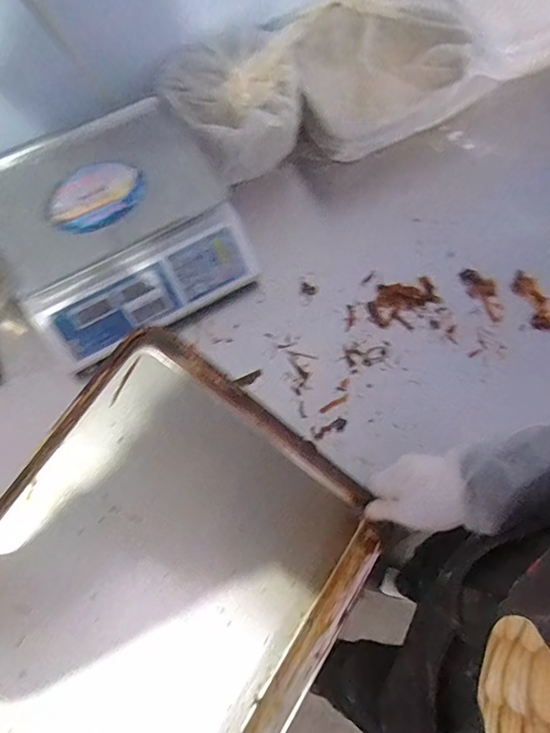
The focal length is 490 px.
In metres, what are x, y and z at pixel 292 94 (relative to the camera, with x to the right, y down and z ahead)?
(0.027, -0.428, 0.793)

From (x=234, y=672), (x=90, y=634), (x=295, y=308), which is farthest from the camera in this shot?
(x=295, y=308)

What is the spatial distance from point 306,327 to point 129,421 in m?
0.370

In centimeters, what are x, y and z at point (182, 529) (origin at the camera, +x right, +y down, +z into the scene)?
(-10.3, 18.3, 53.3)

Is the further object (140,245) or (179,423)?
(140,245)

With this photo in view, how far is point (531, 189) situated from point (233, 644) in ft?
3.167

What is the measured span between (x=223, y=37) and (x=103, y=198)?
0.337m

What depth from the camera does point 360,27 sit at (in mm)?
895

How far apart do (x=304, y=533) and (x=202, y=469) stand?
0.526 feet

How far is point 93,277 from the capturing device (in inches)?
27.52

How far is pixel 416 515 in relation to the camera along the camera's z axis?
53.9cm

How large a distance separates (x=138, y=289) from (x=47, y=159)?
226mm

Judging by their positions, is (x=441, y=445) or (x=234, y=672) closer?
(x=234, y=672)

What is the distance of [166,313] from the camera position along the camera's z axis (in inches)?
29.08

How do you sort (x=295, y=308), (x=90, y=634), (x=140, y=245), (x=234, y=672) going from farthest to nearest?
1. (x=295, y=308)
2. (x=140, y=245)
3. (x=234, y=672)
4. (x=90, y=634)

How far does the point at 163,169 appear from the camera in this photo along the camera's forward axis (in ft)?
2.406

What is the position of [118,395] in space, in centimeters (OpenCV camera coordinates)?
(-16.0, 3.0, 49.4)

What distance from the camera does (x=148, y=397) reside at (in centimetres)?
50.7

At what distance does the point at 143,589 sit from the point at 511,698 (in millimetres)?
369

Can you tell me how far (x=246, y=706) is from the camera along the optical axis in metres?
0.557

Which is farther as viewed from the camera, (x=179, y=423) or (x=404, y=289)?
(x=404, y=289)

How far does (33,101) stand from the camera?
78.8 centimetres

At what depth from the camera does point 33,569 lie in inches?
17.99
